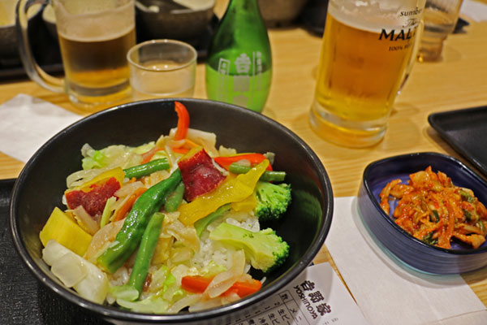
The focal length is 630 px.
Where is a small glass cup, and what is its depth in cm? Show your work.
Pixel: (162, 69)
Edges: (130, 72), (196, 67)
Size in the image = √((196 - 130)² + (72 - 67)²) = 66 px
Actual size ≈ 4.7 cm
Depth = focal length · actual size / size in the image = 630 · 4.7 / 66 = 44.9 cm
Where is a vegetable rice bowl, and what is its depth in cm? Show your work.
Pixel: (169, 223)
Edges: (42, 240), (288, 204)
Size in the image = √((288 - 42)² + (240 - 204)²) = 249 px
Actual size ≈ 13.1 cm
Depth = focal length · actual size / size in the image = 630 · 13.1 / 249 = 33.1 cm
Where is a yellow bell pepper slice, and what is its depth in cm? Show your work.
Pixel: (222, 195)
Edges: (179, 219), (268, 165)
Size in the image = √((268 - 179)² + (219 - 165)²) = 104 px
Actual size ≈ 5.7 cm
Depth = focal length · actual size / size in the image = 630 · 5.7 / 104 = 34.5 cm
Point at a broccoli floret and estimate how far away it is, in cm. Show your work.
Pixel: (254, 245)
Edges: (213, 229), (286, 257)
Size in the image = √((286 - 213)² + (257 - 229)²) = 78 px
Actual size ≈ 4.0 cm
Depth = focal length · actual size / size in the image = 630 · 4.0 / 78 = 32.3 cm
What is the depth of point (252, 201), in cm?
34.8
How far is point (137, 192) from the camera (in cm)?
33.8
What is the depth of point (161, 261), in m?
0.32
